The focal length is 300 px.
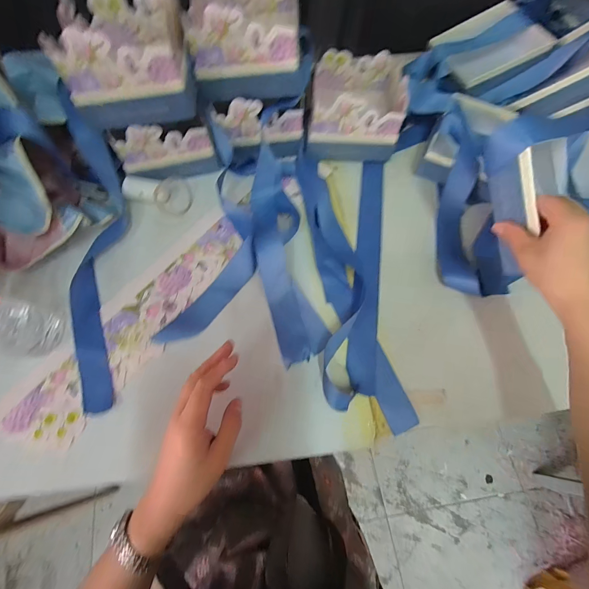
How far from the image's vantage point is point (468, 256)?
1.508 feet

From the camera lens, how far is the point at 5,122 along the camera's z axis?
0.332 meters

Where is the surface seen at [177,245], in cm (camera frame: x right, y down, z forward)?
(-18.0, -7.4, 44.2)

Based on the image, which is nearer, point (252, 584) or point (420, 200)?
point (252, 584)

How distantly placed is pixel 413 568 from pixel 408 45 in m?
1.352

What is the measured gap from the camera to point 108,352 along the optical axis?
37.9cm

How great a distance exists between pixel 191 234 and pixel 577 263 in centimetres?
45.5

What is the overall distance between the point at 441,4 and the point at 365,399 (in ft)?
2.400

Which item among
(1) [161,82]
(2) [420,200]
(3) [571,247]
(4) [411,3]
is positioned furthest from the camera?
(4) [411,3]

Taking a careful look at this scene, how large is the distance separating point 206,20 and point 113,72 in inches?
4.89

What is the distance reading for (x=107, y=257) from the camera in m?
0.428

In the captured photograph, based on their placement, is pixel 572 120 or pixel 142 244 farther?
pixel 572 120

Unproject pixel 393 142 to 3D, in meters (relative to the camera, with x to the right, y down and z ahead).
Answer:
(0.154, -0.241, 0.487)

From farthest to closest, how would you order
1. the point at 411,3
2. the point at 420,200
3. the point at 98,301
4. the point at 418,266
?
the point at 411,3
the point at 420,200
the point at 418,266
the point at 98,301

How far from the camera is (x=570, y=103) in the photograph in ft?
1.609

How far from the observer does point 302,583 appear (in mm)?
371

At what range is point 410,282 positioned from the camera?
17.66 inches

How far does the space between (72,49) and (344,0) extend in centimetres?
47.2

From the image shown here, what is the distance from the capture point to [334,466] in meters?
0.550

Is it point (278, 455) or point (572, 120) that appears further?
point (572, 120)

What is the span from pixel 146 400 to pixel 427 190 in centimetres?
52.5

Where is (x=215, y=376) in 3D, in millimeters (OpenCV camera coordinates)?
(-77, 78, 278)

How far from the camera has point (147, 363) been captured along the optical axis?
378 mm
